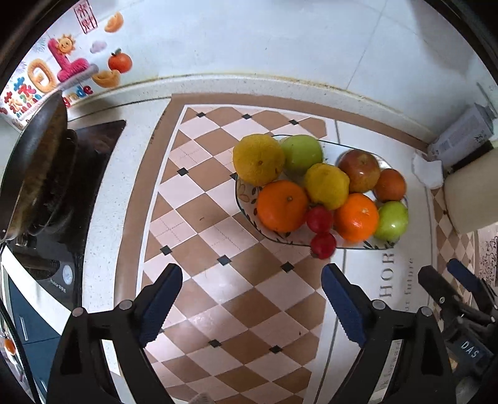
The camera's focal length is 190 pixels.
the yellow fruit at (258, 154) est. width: 6 cm
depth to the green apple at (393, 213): 20 cm
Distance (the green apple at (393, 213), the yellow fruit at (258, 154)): 19 cm
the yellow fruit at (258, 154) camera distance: 20 cm
